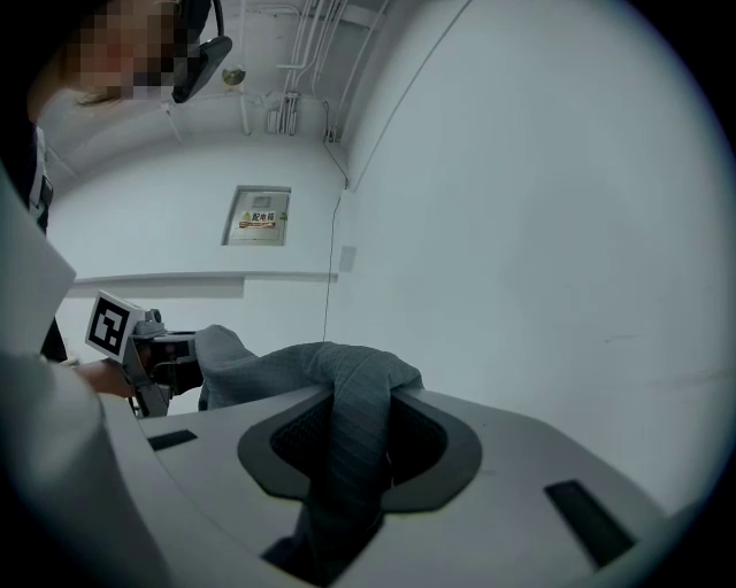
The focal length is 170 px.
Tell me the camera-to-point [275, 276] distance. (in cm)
About 112.7 centimeters

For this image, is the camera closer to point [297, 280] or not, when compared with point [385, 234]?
Nope

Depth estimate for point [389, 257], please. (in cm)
About 73.7 centimeters

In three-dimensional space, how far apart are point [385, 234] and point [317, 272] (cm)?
About 61.1 centimeters

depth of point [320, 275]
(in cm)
About 121.5 centimeters

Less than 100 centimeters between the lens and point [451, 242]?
Yep

